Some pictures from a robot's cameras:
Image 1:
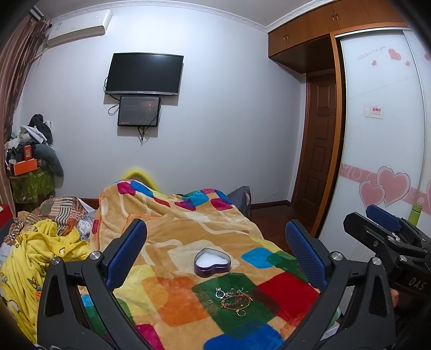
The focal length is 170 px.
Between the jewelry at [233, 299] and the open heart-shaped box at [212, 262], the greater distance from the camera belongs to the open heart-shaped box.
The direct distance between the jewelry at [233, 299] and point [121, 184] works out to 74 centimeters.
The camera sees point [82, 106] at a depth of 114 centimeters.
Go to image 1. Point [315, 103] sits 182 centimeters from the camera.
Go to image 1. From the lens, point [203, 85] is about 154 centimeters away.
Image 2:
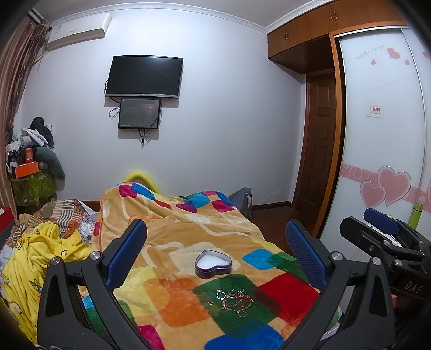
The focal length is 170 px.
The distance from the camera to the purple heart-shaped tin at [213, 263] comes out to 42 centimeters.
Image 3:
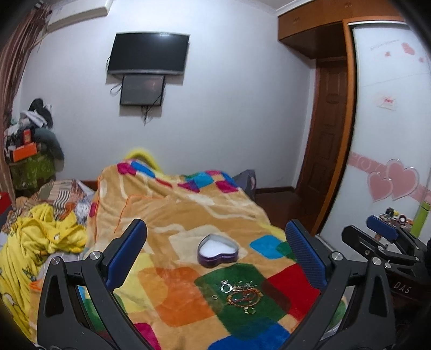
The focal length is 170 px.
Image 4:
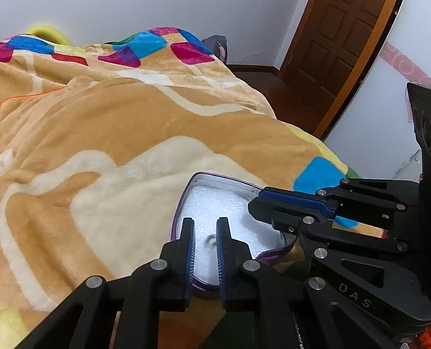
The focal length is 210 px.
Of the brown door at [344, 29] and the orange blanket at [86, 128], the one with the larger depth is the brown door.
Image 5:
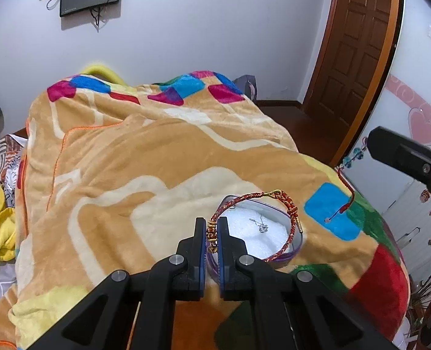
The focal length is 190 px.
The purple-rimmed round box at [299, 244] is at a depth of 17 centimeters.
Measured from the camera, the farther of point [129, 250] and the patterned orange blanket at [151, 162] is the patterned orange blanket at [151, 162].
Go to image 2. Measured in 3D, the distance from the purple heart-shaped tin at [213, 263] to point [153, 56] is 172 centimeters.
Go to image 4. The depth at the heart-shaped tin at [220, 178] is 19 centimeters.
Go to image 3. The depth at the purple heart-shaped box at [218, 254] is 35 centimeters.
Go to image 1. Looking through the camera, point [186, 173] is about 172 centimeters away.
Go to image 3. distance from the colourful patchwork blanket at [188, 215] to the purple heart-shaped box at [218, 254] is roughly 20 centimeters
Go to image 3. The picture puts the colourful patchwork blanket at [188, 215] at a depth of 51 centimeters.
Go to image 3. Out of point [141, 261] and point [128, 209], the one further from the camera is point [128, 209].
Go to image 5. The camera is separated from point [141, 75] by 114 centimeters.
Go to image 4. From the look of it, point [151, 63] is 52 centimeters from the camera.
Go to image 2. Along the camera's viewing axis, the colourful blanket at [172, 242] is 50 centimeters out.
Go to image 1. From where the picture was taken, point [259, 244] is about 53 centimeters away.
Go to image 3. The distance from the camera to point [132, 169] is 73 centimeters.
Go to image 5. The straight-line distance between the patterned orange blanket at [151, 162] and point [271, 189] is 17 centimeters.
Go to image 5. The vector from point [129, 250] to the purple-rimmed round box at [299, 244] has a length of 18 centimeters.
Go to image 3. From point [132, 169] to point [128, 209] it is 23 centimeters.
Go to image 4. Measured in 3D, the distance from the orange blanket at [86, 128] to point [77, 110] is 3 centimeters.
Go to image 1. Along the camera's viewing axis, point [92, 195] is 139 centimeters out.
